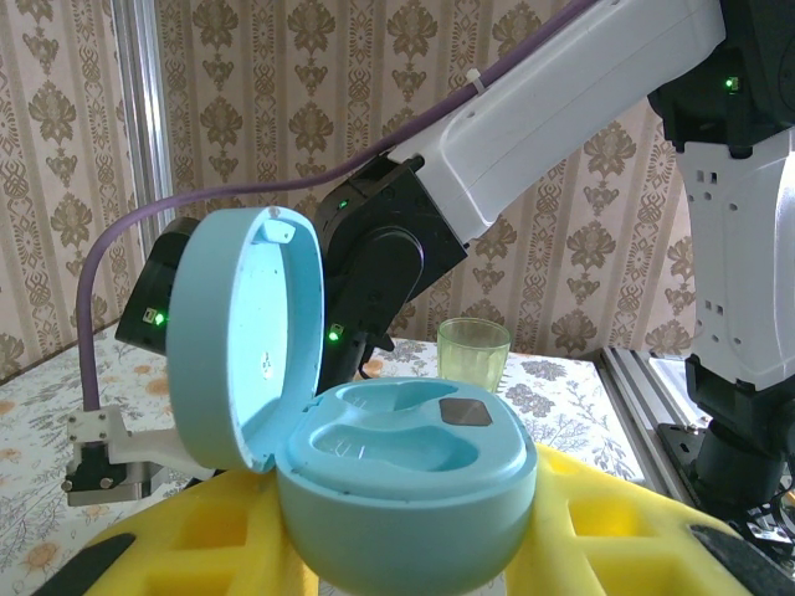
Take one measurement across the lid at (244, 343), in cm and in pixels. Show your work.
Actual size ≈ 3.5 cm
Endpoints: (241, 467), (248, 208)
Apparent size = √((248 - 241)² + (467 - 208)²) = 259 px
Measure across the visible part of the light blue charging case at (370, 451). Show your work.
Actual size ≈ 5.7 cm
Endpoints: (177, 272), (499, 571)
Apparent size = √((499 - 177)² + (571 - 272)²) = 439 px
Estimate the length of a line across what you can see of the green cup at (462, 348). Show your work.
Actual size ≈ 7.7 cm
Endpoints: (438, 341), (506, 361)
Apparent size = √((506 - 438)² + (361 - 341)²) = 71 px
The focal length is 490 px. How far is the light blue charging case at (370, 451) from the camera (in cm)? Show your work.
Depth = focal length · actual size / apparent size = 490 · 5.7 / 439 = 6.4 cm
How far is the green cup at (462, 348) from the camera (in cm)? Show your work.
Depth = focal length · actual size / apparent size = 490 · 7.7 / 71 = 53.1 cm
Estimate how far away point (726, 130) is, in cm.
28.9
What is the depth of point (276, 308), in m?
0.09
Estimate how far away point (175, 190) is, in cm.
77.8
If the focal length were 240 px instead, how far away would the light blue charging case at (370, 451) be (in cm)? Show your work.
Depth = focal length · actual size / apparent size = 240 · 5.7 / 439 = 3.1 cm
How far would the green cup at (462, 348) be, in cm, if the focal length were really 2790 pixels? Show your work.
Depth = focal length · actual size / apparent size = 2790 · 7.7 / 71 = 302.6 cm
